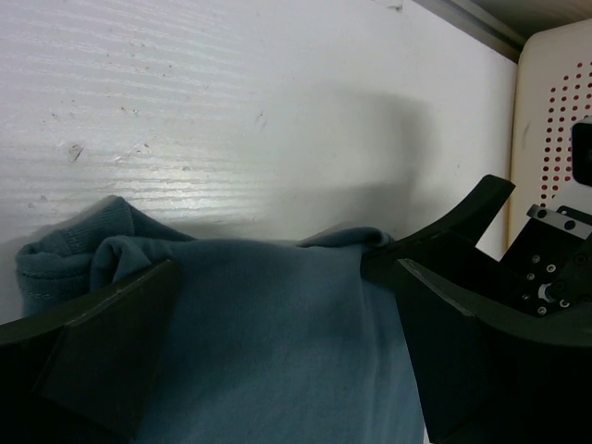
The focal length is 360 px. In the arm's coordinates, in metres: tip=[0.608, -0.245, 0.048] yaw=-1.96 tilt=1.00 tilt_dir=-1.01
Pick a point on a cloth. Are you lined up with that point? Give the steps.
Cloth: at (277, 324)
Where the gripper would land if lowered straight down: (247, 257)
Gap right in the image ~ 0.012 m
Gap up in the image ~ -0.034 m
Image right, in the arm's axes = (cos(yaw), sin(yaw)) = (cos(-1.96), sin(-1.96)) = (-0.379, -0.925)
Image up, in the arm's axes = (-sin(yaw), cos(yaw)) = (0.925, -0.379)
Move = gap right * image right + gap up * image up = 0.012 * (-0.379, -0.925) + (-0.034) * (0.925, -0.379) = (-0.036, 0.002) m
New position = tip + move = (0.608, -0.245) + (-0.036, 0.002) = (0.572, -0.243) m
Distance to move = sqrt((-0.036)**2 + 0.002**2) = 0.036 m
Lined up (within 0.02 m)? 0.036 >= 0.02, so no
